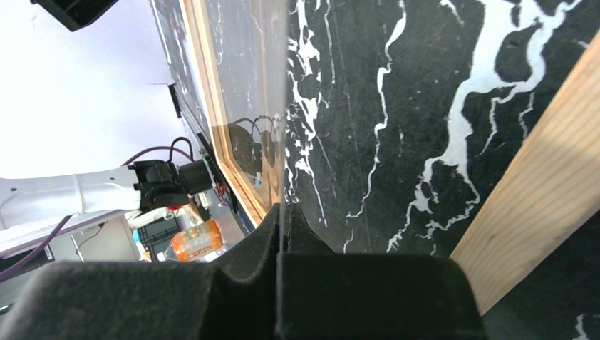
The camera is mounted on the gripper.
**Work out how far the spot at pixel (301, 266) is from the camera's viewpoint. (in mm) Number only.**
33

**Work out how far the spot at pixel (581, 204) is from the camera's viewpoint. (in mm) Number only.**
73

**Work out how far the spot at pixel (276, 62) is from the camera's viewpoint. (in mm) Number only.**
205

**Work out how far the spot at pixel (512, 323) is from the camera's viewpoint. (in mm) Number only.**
109

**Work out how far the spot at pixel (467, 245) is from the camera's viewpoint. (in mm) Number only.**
107

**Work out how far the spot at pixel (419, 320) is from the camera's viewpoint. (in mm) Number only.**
29

